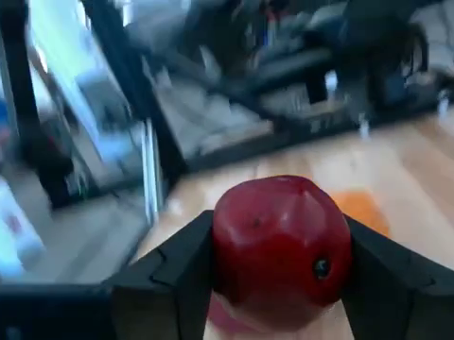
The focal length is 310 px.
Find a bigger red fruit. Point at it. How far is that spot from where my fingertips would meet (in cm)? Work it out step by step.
Where the fingertips would meet: at (273, 225), depth ≈ 10.9 cm
Bigger red fruit: at (280, 228), depth ≈ 7.8 cm
Ahead = object depth − fingertip depth = 7.8 − 10.9 = -3.1 cm
Right of the fingertips ≈ -0.1 cm
Down from the fingertips ≈ -0.5 cm
Total distance = √(ahead² + right² + down²) = √((-3.1)² + (-0.1)² + (-0.5)²) = 3.1 cm
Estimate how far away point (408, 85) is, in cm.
44.3
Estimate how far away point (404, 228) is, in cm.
26.4
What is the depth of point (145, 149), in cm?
48.4
